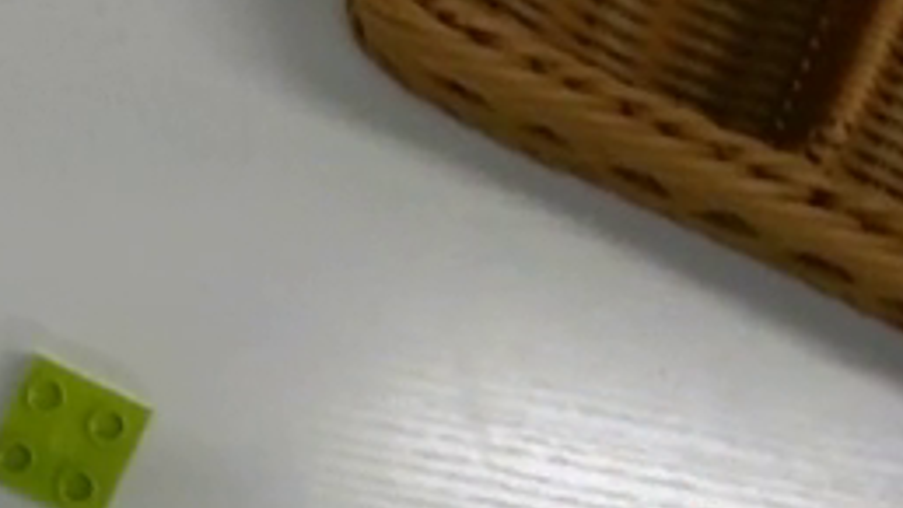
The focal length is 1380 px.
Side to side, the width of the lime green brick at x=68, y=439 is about 3.1 cm.
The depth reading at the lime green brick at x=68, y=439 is 32.4 cm.
